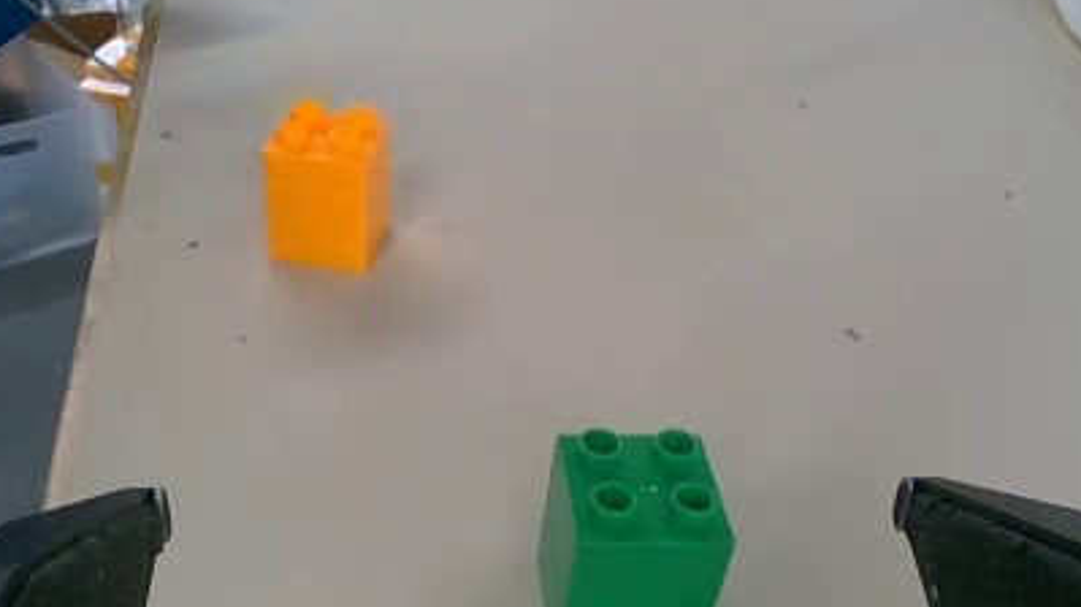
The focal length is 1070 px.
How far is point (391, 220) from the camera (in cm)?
35.2
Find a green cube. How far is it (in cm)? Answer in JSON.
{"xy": [635, 548], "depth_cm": 20.5}
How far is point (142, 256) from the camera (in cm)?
32.7
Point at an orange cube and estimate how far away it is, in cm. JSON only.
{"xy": [329, 169], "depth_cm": 30.9}
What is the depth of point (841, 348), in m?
0.32
